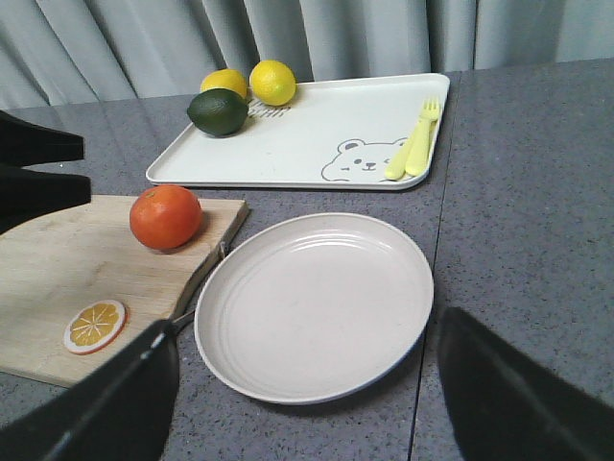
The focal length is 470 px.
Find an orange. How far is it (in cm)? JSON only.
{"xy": [167, 211], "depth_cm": 46.1}
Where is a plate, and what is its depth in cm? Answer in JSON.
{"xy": [317, 304], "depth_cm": 40.3}
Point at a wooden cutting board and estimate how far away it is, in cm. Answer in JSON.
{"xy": [73, 258], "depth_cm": 51.8}
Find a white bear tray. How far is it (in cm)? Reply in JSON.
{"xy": [336, 138], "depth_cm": 61.5}
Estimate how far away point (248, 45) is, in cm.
81.1
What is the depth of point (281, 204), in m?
0.536
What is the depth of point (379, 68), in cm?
74.5
